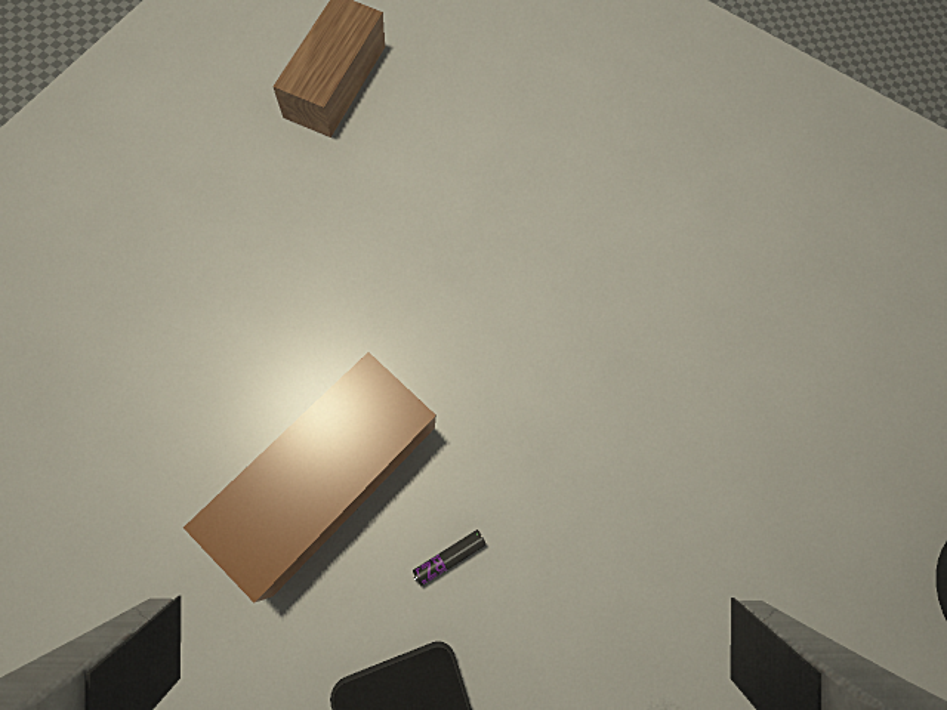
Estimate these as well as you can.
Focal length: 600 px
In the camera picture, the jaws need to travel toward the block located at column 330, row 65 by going up.
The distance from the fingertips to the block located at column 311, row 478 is twenty-three centimetres.
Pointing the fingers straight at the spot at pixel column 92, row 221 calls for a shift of twenty-four centimetres left and fourteen centimetres up.
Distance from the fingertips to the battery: twenty-five centimetres.
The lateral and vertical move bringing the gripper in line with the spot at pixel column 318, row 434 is eight centimetres left and one centimetre up.
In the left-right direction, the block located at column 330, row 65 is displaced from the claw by nine centimetres left.
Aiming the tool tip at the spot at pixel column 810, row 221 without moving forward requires twenty-six centimetres right and fifteen centimetres up.
